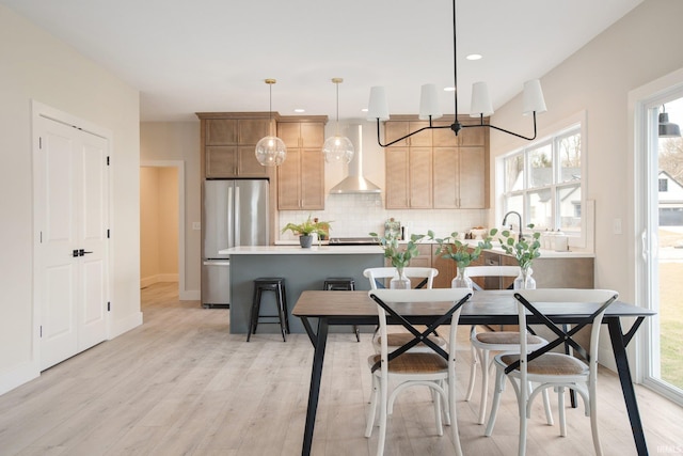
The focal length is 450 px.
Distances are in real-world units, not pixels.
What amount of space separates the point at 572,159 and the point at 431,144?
2.44m

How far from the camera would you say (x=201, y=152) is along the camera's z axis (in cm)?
646

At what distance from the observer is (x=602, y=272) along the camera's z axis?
376cm

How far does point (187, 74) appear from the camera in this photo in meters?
4.75

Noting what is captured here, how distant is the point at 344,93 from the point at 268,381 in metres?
3.53

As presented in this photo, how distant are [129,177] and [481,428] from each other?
4419 millimetres

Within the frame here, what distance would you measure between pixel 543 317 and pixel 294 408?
163 centimetres

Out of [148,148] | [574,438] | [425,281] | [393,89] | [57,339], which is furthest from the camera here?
[148,148]

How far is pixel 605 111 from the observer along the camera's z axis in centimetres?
368

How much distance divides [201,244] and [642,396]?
534cm

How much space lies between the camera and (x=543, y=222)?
205 inches

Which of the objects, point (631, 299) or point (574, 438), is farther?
point (631, 299)

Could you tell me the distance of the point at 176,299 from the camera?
7.07 metres

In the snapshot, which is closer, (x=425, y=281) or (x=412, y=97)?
(x=425, y=281)

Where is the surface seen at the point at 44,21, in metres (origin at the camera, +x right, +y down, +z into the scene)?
(-2.32, -1.61, 3.54)

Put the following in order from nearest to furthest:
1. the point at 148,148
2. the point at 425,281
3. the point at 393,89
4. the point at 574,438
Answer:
the point at 574,438 < the point at 425,281 < the point at 393,89 < the point at 148,148

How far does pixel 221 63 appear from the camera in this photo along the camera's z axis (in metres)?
4.44

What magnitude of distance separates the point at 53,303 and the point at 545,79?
16.9 ft

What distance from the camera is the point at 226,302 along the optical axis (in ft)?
20.5

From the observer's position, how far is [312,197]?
675 cm

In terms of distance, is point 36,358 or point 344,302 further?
point 36,358

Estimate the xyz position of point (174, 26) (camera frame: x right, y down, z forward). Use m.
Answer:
(-1.33, -1.61, 3.61)

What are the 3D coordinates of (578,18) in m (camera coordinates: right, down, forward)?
(1.82, -1.60, 3.46)
